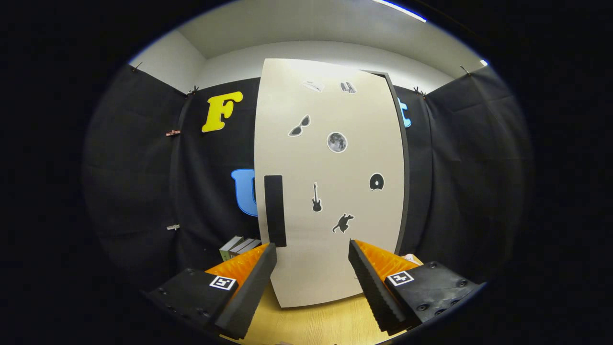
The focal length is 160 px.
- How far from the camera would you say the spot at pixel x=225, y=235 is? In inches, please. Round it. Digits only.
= 30
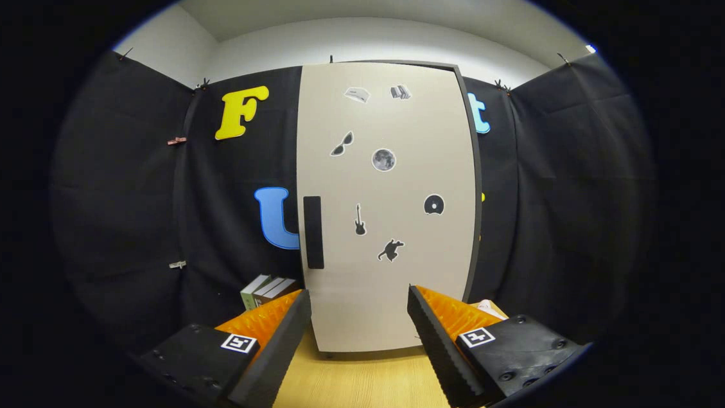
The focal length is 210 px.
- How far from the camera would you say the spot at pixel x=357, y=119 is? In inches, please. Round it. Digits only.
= 13
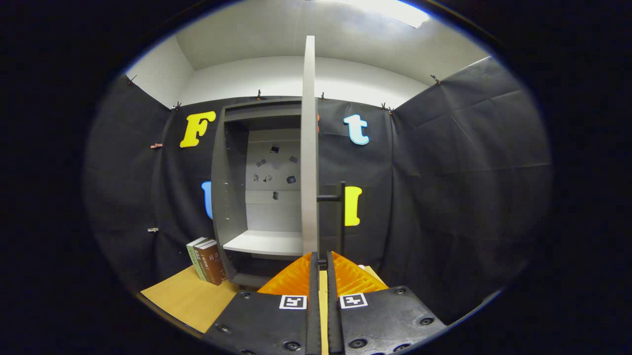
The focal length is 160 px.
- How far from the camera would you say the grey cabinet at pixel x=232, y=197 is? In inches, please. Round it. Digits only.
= 23
